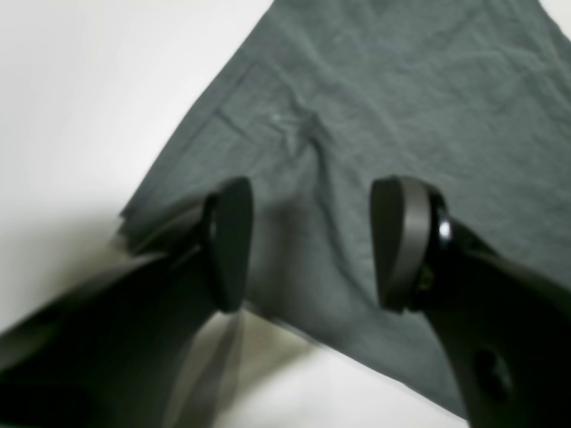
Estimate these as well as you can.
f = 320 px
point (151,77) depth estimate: 17.7 centimetres
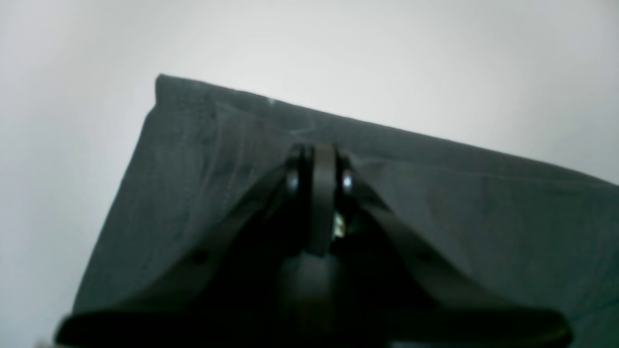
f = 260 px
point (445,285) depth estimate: 5.7 centimetres
